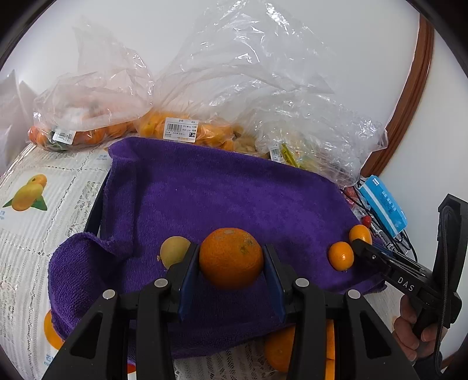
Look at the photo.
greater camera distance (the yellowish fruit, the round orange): yellowish fruit
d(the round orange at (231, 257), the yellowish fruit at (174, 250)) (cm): 4.4
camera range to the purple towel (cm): 21.0
